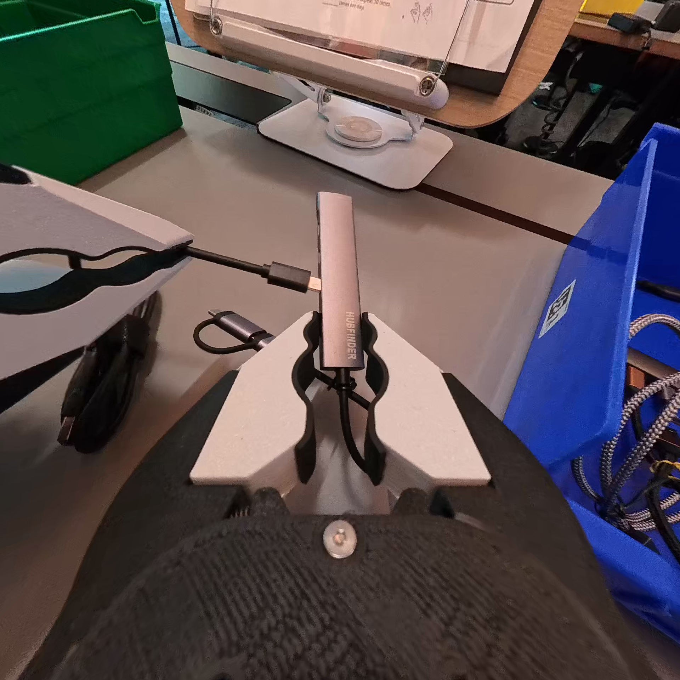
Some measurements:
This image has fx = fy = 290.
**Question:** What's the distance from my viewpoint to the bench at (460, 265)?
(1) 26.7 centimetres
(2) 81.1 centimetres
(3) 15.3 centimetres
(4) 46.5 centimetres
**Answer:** (1)

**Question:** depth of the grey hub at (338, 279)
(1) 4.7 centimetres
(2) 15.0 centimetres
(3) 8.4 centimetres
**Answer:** (2)

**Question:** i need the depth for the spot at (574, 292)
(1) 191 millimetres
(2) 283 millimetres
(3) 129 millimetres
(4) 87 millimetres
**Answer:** (1)

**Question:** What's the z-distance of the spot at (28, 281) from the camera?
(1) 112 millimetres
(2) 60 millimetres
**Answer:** (1)

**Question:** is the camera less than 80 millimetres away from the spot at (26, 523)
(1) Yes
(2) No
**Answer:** (2)

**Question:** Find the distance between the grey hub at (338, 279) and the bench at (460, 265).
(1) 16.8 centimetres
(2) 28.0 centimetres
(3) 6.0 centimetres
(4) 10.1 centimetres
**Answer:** (1)

